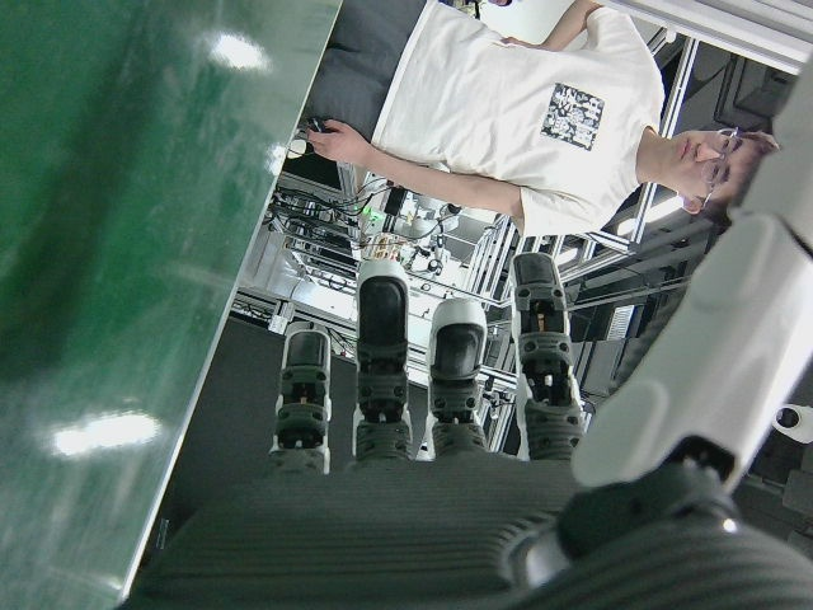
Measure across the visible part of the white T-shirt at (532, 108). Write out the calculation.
Real span ≈ 57.1 cm
Edges: (400, 59), (636, 147)
Apparent span = √((636 − 400)² + (147 − 59)²) = 252 px
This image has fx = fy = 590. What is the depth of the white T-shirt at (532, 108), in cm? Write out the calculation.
Depth = focal length × real span / apparent span = 590 × 57.1 / 252 = 133.7 cm
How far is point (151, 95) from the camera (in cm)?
12.2
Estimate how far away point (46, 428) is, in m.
0.126
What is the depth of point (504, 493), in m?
0.099
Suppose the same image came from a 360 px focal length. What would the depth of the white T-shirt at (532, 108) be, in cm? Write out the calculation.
Depth = focal length × real span / apparent span = 360 × 57.1 / 252 = 81.6 cm
